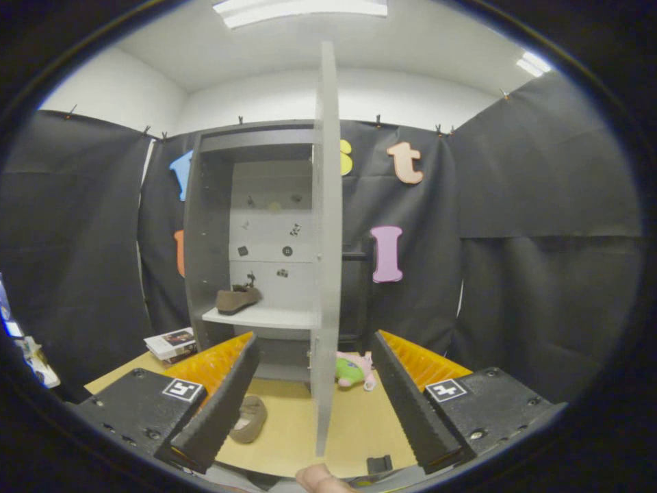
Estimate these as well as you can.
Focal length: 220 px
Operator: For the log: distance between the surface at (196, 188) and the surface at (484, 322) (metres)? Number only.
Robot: 1.432
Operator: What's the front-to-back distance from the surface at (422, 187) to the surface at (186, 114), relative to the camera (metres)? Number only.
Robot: 0.251
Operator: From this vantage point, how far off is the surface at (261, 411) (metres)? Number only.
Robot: 0.448
